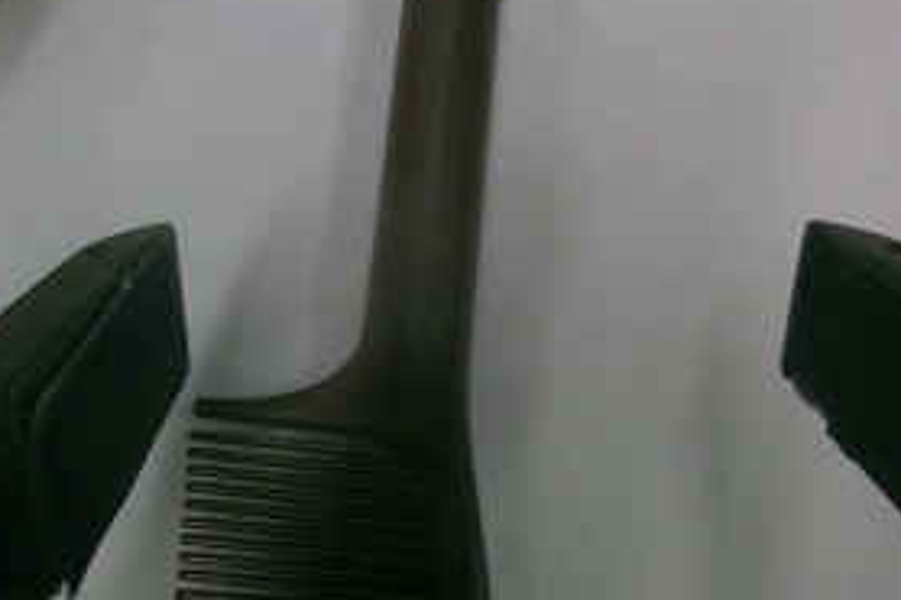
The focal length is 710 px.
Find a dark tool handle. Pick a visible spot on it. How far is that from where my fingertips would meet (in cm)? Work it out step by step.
Where the fingertips would meet: at (472, 257), depth ≈ 11.4 cm
Dark tool handle: at (419, 312), depth ≈ 11.7 cm
Ahead = object depth - fingertip depth = 11.7 - 11.4 = 0.3 cm
Right of the fingertips ≈ -0.8 cm
Down from the fingertips ≈ 0.9 cm
Distance = √(ahead² + right² + down²) = √(0.3² + (-0.8)² + 0.9²) = 1.2 cm
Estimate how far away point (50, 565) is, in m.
0.063
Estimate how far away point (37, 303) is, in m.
0.072
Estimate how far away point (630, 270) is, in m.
0.139
